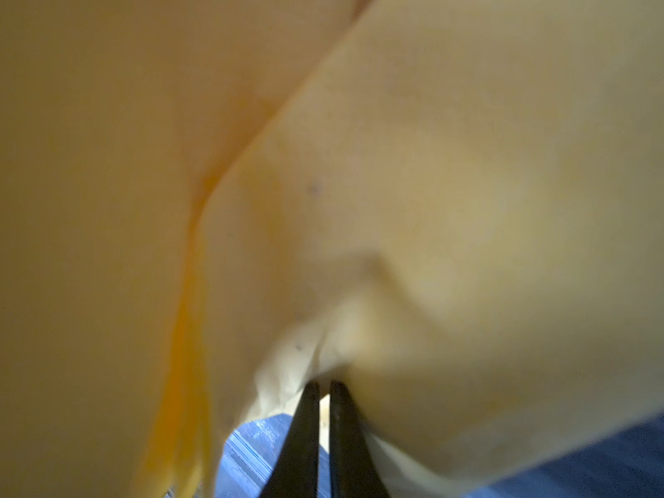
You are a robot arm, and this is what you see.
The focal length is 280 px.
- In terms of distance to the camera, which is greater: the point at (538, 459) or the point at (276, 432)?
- The point at (276, 432).
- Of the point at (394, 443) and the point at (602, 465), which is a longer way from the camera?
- The point at (394, 443).
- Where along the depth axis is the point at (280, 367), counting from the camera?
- 96 millimeters.
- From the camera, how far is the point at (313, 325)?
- 83 millimeters.
